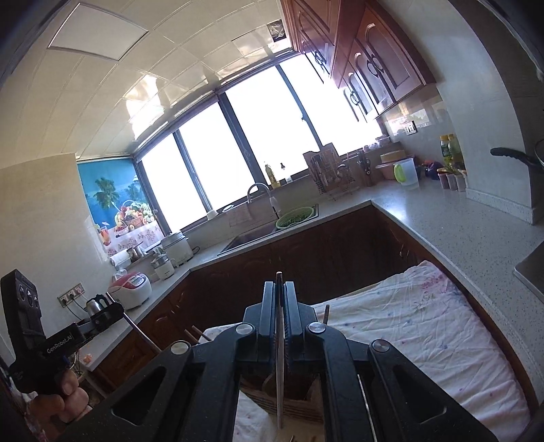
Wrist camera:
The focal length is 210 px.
In this image, the depth of the thin metal utensil at (280,373) is roughly 10 cm.
Taking depth into account, the spot at (197,224) and the thin metal utensil at (280,373) are 230 cm apart.
Measured from the camera, the spot at (197,224) is 222 cm away.
Looking through the camera, the spot at (184,304) is about 137 cm away.
Of the spot at (255,251) and the spot at (245,219), the more remote from the camera is the spot at (245,219).
In camera coordinates, the spot at (253,82) has a depth of 171 cm.
The difference in camera distance, the spot at (236,67) minus the spot at (178,329), is 31 cm.
